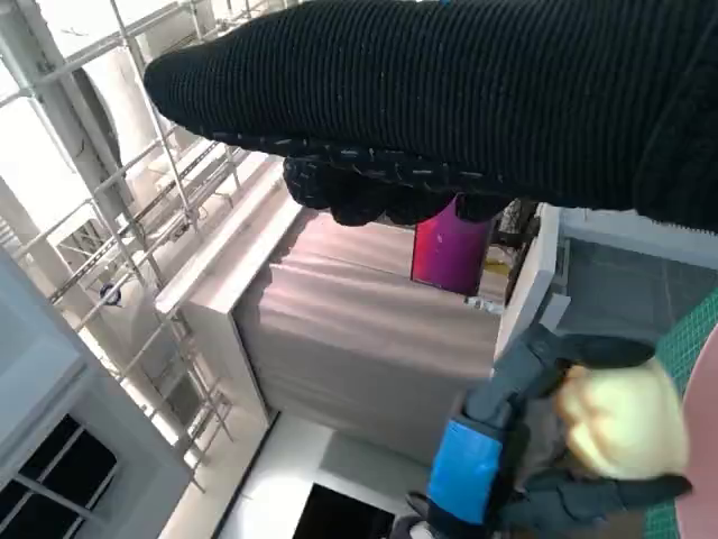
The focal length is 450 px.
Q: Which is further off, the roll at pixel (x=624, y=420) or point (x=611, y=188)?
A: the roll at pixel (x=624, y=420)
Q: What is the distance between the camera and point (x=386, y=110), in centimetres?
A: 9.7 centimetres
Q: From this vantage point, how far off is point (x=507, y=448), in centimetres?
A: 24.7 centimetres
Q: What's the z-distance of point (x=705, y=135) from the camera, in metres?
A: 0.077 metres
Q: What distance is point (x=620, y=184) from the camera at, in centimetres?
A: 9.0 centimetres
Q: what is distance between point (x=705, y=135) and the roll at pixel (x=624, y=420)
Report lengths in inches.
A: 6.3 inches
